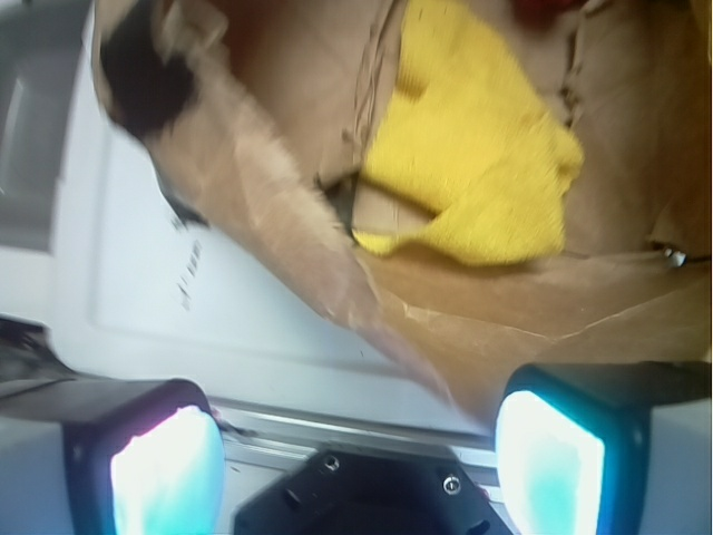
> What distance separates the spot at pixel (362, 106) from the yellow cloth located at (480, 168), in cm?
Approximately 6.9 centimetres.
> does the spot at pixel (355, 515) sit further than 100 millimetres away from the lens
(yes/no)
Yes.
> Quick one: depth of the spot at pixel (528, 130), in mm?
Approximately 149 millimetres.
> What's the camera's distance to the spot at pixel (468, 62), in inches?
Approximately 7.1 inches.
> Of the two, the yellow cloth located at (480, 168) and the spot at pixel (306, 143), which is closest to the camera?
The yellow cloth located at (480, 168).
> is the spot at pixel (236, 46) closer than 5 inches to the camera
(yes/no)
No.
